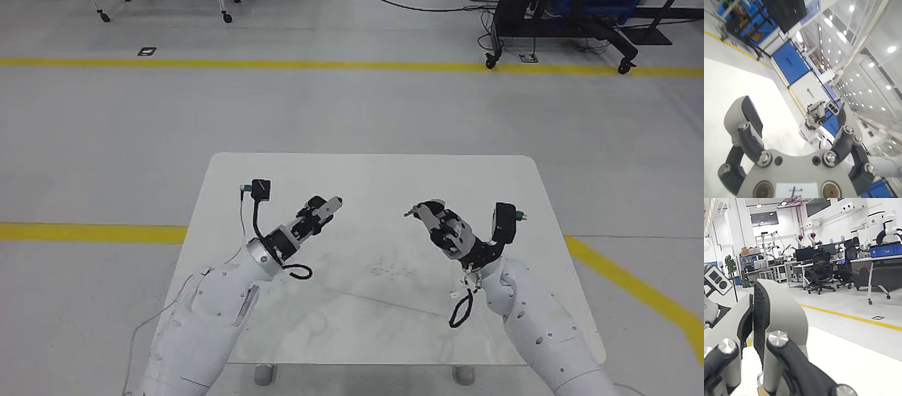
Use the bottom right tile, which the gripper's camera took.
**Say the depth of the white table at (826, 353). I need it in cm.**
Roughly 61.2 centimetres.

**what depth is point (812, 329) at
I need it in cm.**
Roughly 80.6 centimetres.

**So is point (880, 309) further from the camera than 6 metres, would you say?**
No.

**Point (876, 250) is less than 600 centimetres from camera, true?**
Yes.

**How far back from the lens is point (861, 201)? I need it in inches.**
Roughly 216.5 inches.

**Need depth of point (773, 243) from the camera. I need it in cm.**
Roughly 610.6 centimetres.

